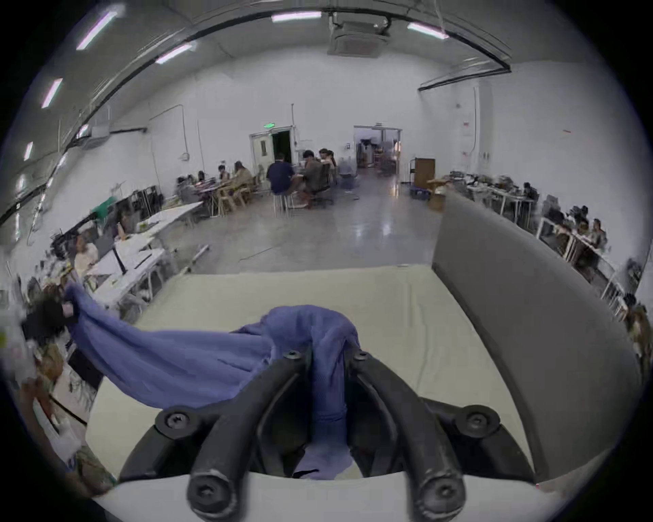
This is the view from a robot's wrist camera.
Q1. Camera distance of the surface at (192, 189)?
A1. Somewhere near 3655 mm.

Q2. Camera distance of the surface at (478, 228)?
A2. Somewhere near 721 mm.

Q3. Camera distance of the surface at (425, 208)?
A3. Somewhere near 4025 mm.

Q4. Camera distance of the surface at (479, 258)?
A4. Somewhere near 729 mm.

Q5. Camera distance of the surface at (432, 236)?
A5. Somewhere near 2794 mm.

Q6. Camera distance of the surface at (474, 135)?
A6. Somewhere near 4437 mm.

